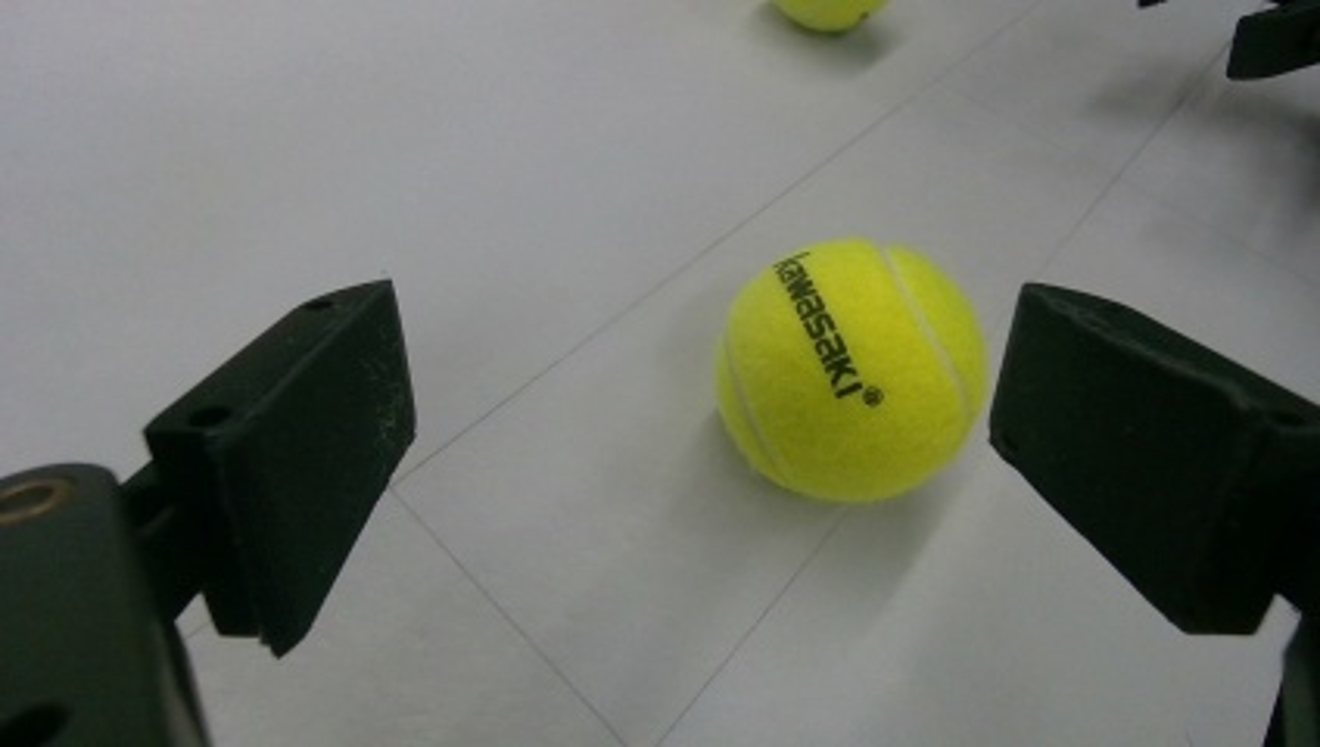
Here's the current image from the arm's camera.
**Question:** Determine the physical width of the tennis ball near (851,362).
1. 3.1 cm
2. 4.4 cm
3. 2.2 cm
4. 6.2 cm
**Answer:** 4

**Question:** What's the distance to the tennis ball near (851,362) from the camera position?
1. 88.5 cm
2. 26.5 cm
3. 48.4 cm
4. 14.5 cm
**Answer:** 4

